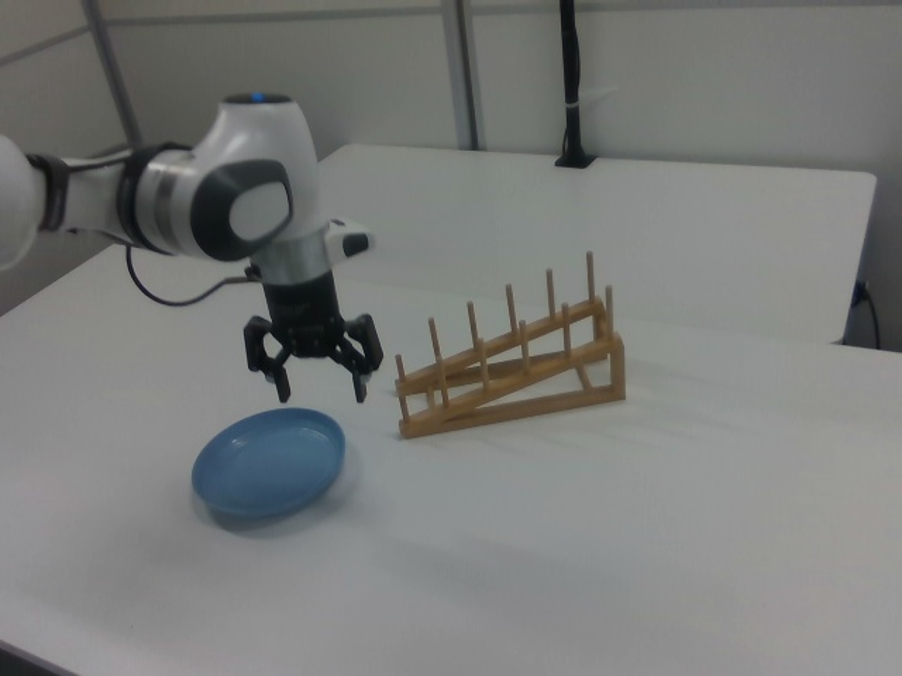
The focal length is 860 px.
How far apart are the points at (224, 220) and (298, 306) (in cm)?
16.0
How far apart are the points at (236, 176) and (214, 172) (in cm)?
1.8
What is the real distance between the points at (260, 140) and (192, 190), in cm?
8.5
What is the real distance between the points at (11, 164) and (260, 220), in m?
0.23
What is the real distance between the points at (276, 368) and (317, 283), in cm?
13.1
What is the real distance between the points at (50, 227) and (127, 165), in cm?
9.4
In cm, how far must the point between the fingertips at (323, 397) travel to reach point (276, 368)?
6.5
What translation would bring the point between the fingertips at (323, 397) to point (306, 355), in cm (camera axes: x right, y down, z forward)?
-1.3, -5.0, -4.1
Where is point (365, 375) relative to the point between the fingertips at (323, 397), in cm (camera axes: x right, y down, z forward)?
5.2, -2.7, -3.0
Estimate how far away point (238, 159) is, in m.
0.77
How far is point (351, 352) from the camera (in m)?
0.96
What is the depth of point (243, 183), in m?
0.75
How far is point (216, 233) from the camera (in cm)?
74.8
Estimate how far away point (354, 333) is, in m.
0.93
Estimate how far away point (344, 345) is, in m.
0.96
